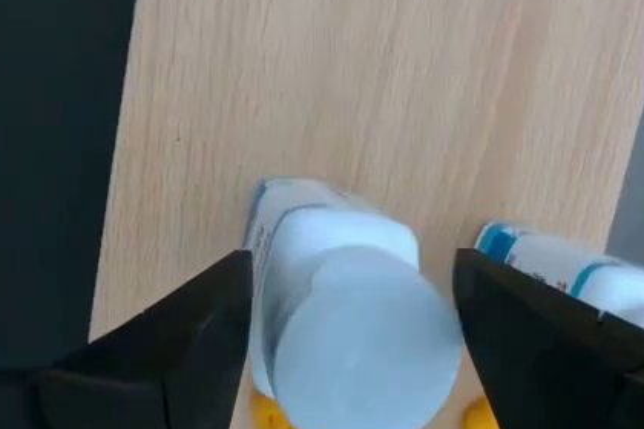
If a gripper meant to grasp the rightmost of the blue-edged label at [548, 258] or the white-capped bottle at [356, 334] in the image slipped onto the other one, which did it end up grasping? The white-capped bottle.
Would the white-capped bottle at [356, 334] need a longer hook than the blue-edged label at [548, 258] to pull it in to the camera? No.
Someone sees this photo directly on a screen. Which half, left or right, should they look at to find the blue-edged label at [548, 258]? Right.
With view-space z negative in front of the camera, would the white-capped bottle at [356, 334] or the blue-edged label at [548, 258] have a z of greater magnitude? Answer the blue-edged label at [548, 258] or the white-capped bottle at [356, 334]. The blue-edged label.
